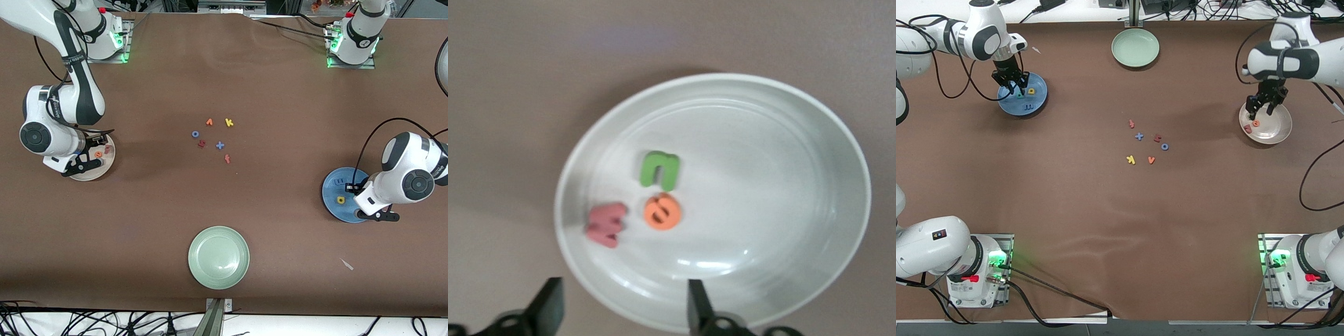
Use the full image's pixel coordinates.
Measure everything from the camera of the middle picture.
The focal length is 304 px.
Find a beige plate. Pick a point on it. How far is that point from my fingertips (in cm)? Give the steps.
Where the fingertips would meet: pixel (627, 293), depth ≈ 16.4 cm
Beige plate: pixel (763, 174), depth ≈ 20.1 cm
Ahead = object depth − fingertip depth = 20.1 − 16.4 = 3.7 cm
Right of the fingertips ≈ 8.8 cm
Down from the fingertips ≈ -6.5 cm
Distance = √(ahead² + right² + down²) = √(3.7² + 8.8² + (-6.5)²) = 11.5 cm
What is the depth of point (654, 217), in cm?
21.7
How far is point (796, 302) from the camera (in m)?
0.227
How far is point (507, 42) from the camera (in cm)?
17.6
